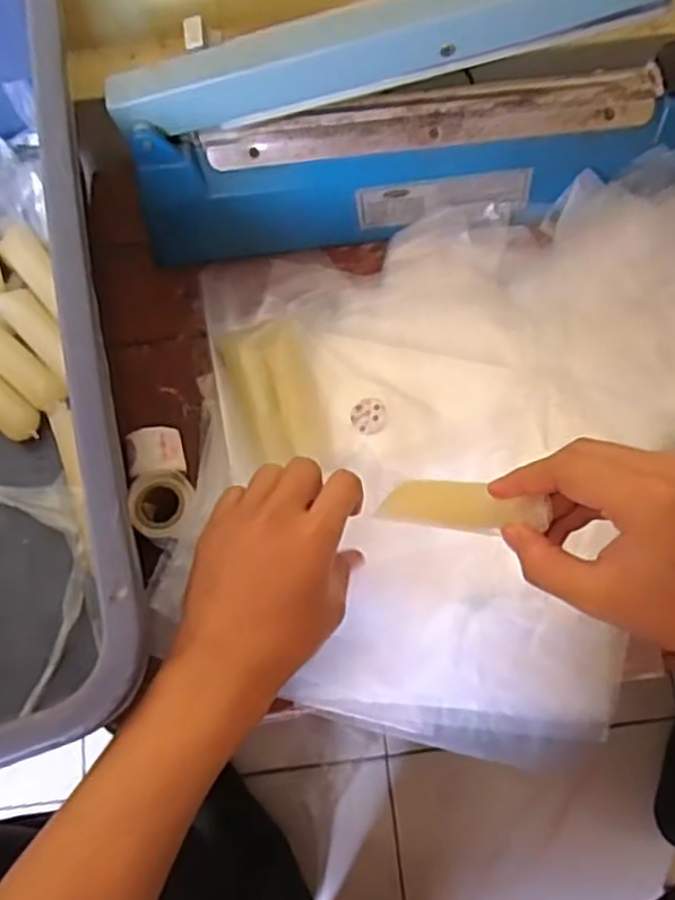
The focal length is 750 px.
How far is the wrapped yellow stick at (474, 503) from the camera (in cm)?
38.2
